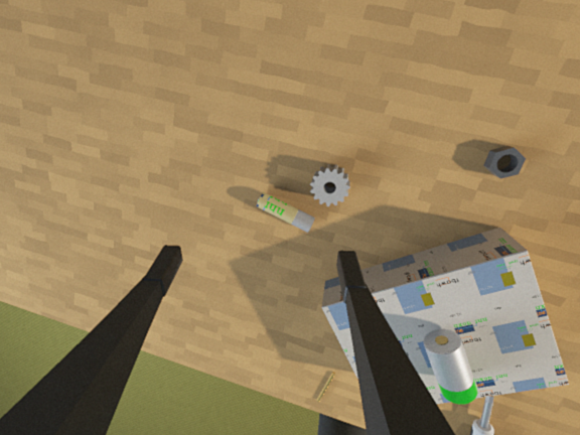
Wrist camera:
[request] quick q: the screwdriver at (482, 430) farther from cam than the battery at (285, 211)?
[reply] Yes.
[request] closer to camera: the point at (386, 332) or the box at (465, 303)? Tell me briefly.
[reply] The nearer one is the point at (386, 332).
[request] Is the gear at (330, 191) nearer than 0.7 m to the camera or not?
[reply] Yes.
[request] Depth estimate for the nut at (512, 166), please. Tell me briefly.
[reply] It's 0.298 m away.
